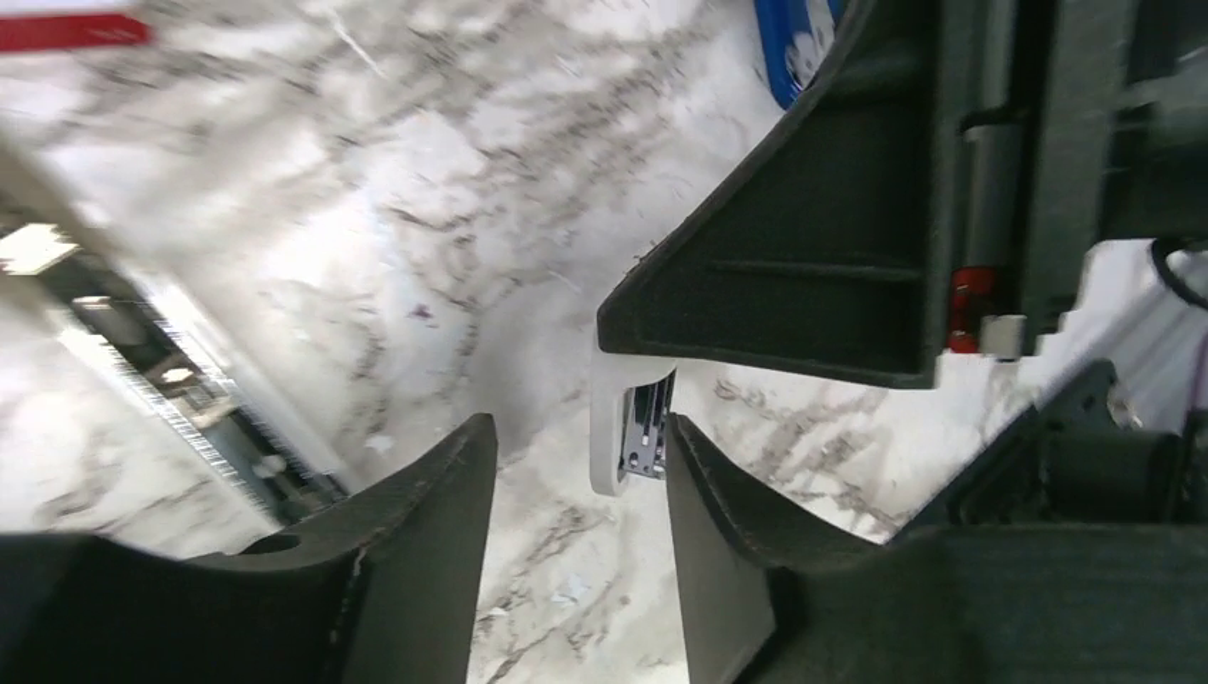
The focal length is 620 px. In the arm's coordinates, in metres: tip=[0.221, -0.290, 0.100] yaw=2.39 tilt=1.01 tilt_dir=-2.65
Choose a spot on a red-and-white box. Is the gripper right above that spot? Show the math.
Red-and-white box: at (43, 34)
Where the gripper would land: (479, 414)
Offset right in the picture ≈ -0.123 m
Offset up in the picture ≈ 0.103 m
Picture right, in the arm's axes = (cos(yaw), sin(yaw)) = (cos(2.39), sin(2.39)) = (-0.731, 0.683)
Picture up, in the arm's axes = (-sin(yaw), cos(yaw)) = (-0.683, -0.731)
Move = offset right × picture right + offset up × picture up = -0.123 × (-0.731, 0.683) + 0.103 × (-0.683, -0.731) = (0.020, -0.159) m
Goal = tip + move = (0.221, -0.290) + (0.020, -0.159) = (0.241, -0.449) m
Length of the move = √(0.020² + (-0.159)²) = 0.160 m
Lined up (within 0.02 m)? 0.160 ≥ 0.02, so no
